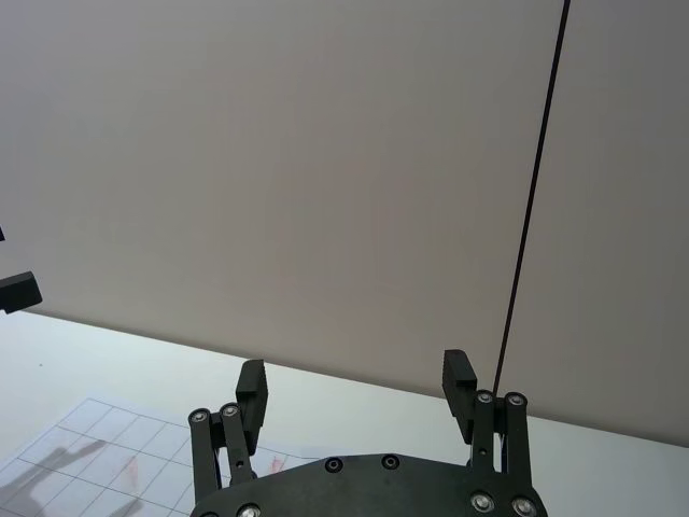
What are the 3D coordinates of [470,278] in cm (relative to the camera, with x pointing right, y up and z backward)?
(12.3, -1.9, -40.8)

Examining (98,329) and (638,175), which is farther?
(98,329)

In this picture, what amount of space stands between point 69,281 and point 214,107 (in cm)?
35.6

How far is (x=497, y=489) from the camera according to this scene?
0.096m

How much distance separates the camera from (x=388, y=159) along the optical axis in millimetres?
388

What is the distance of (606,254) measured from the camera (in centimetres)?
36.2

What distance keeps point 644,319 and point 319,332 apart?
1.046ft

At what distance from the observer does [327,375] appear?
501 millimetres

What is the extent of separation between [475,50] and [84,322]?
1.976 feet

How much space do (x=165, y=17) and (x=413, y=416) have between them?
0.463 metres

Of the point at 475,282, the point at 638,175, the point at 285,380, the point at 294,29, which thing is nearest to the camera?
the point at 638,175

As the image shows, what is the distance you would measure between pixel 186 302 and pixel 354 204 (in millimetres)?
264

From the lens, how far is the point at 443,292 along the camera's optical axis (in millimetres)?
423

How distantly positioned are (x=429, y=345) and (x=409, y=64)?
0.276 meters

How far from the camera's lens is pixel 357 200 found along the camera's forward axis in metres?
0.413

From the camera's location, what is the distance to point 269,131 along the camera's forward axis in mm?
413

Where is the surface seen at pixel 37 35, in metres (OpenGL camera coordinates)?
(-0.324, 0.238, -0.446)

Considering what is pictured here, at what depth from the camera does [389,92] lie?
1.197ft

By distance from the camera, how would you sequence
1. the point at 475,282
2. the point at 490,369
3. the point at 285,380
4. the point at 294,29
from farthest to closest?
the point at 285,380
the point at 490,369
the point at 475,282
the point at 294,29

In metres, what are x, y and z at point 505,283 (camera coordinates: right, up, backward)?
(0.153, -0.023, -0.399)

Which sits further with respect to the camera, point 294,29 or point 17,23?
point 17,23

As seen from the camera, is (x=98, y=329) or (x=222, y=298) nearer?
(x=222, y=298)

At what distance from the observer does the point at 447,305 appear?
16.82 inches
